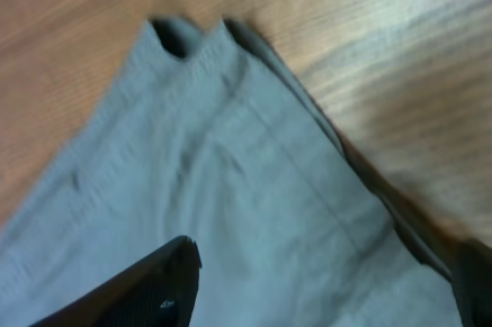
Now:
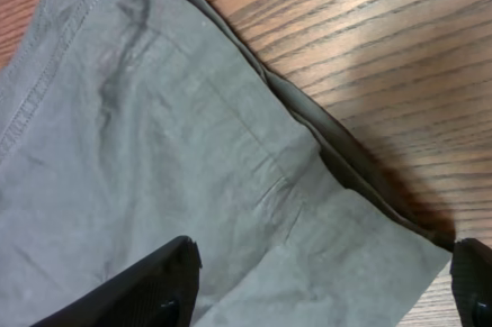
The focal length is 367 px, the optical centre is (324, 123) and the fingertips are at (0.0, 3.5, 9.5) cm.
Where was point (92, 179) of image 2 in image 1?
[156, 238]
